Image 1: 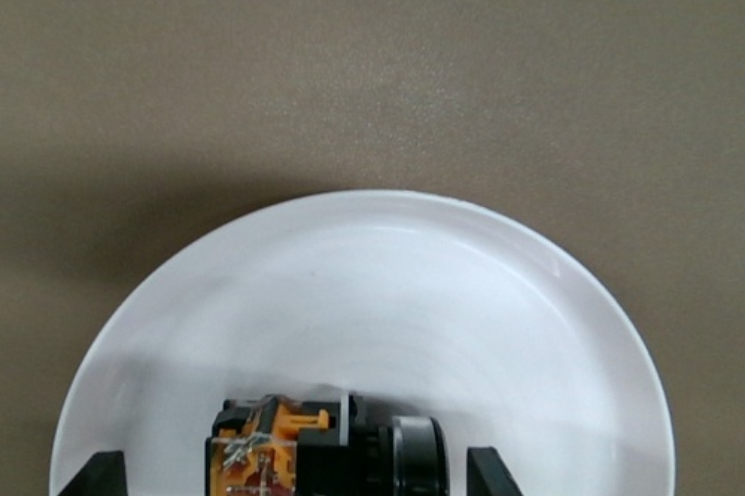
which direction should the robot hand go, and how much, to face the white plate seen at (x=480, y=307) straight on Right by 56 mm / up by 40 mm
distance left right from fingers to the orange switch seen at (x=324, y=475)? Right by 8 mm
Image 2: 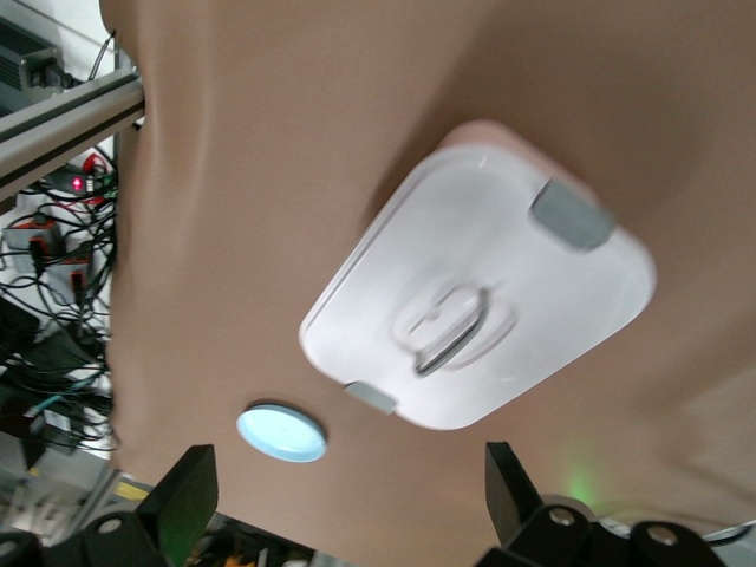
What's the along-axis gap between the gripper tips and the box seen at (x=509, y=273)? 233 mm
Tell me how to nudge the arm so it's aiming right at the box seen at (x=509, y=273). Right by 124 mm / up by 43 mm
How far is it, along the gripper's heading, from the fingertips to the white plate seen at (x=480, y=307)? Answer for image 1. 17 mm
